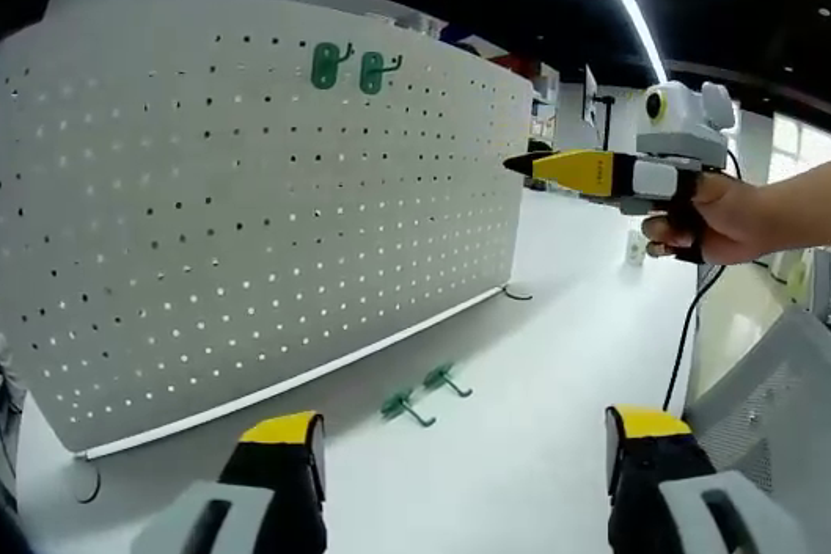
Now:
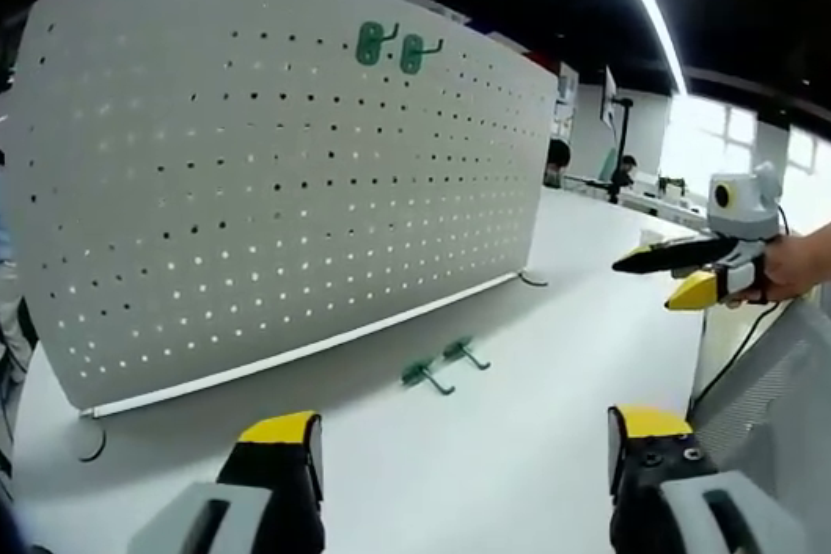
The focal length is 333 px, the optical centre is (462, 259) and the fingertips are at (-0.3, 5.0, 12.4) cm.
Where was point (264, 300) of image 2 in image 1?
[239, 339]
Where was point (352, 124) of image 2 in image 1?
[316, 152]
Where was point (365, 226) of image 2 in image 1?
[335, 257]
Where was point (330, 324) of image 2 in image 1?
[307, 358]
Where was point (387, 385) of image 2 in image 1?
[366, 419]
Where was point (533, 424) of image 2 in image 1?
[519, 449]
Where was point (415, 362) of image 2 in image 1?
[395, 394]
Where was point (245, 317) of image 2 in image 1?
[223, 357]
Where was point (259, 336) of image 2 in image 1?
[237, 375]
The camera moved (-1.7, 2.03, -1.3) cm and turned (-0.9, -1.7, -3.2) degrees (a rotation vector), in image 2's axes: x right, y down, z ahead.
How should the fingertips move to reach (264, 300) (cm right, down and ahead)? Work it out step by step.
In image 1: (239, 339)
Lens distortion: too large to triangulate
Depth by eye ≈ 26.8 cm
Right of the camera ≈ -18.3 cm
Down from the camera ≈ 3.8 cm
Offset = (right, down, depth) - fingertips = (-18.3, 3.8, 26.8) - (-0.3, 5.0, 12.4) = (-18.0, -1.2, 14.4) cm
Would closing now pinch that exact spot? no
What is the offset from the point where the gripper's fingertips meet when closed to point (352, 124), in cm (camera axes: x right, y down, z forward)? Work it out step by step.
In image 1: (316, 152)
Lens distortion: too large to triangulate
Depth by eye ≈ 27.8 cm
Right of the camera ≈ -10.2 cm
Down from the camera ≈ -12.5 cm
Offset = (right, down, depth) - fingertips = (-10.2, -12.5, 27.8) - (-0.3, 5.0, 12.4) = (-9.9, -17.5, 15.4) cm
Would closing now pinch that exact spot? no
